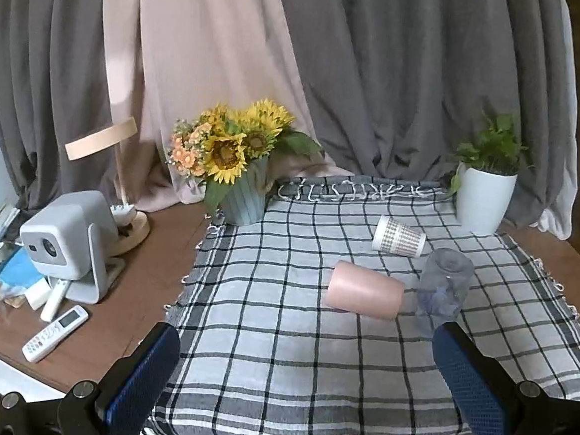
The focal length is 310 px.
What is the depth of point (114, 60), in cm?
57.4
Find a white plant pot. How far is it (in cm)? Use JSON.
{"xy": [485, 199], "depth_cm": 57.2}
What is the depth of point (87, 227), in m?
0.454
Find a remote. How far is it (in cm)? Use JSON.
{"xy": [55, 333], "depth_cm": 39.3}
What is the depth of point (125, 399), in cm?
6.6
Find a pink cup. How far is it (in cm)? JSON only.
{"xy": [365, 289], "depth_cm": 42.8}
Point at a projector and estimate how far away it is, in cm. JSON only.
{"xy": [65, 238], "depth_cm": 40.1}
